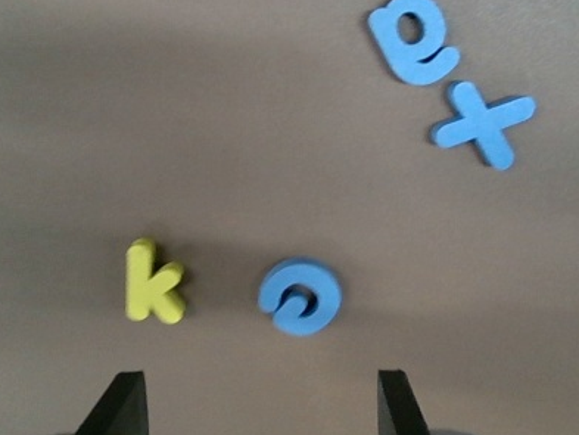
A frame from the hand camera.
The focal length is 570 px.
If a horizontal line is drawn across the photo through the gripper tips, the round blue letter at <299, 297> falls above it.
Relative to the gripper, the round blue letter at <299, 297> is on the right.
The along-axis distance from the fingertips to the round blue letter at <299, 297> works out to 6.7 centimetres.
